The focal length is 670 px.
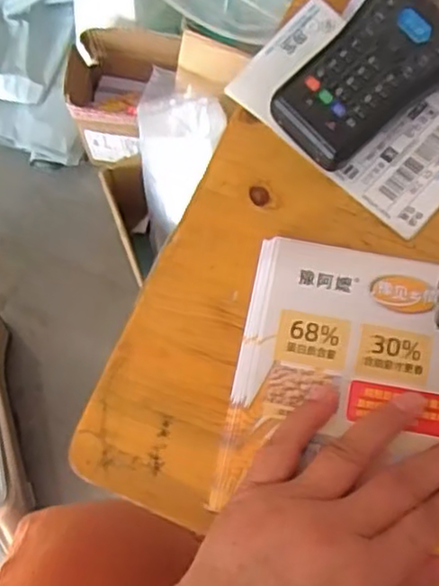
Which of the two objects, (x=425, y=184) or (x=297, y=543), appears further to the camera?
(x=425, y=184)

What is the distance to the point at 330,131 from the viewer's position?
34.7 cm

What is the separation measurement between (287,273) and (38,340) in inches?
25.18

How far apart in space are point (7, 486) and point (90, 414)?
462mm

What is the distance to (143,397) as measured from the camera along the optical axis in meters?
0.33

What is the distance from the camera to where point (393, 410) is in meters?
0.30

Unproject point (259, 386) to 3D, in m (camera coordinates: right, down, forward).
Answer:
(0.019, 0.045, 0.318)

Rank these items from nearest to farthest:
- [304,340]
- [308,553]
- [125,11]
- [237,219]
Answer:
[308,553], [304,340], [237,219], [125,11]

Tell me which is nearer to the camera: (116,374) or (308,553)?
(308,553)

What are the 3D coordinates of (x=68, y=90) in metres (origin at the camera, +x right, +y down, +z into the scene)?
(-0.184, -0.244, 0.861)

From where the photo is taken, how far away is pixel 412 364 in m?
0.32

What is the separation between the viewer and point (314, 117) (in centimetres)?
34.9

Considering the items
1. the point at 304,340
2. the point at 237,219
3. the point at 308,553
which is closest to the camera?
the point at 308,553

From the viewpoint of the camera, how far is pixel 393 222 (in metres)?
0.36

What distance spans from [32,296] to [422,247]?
0.68m

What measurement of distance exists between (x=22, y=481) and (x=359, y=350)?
57.6 cm

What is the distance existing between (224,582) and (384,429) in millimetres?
99

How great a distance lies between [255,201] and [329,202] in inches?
1.55

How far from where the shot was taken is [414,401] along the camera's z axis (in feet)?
1.01

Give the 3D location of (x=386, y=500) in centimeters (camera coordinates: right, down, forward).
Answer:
(7.0, 8.7, 27.1)

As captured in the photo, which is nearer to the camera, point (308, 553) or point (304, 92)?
point (308, 553)

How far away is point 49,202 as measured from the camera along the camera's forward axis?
3.152 ft

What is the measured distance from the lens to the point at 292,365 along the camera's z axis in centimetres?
32.2
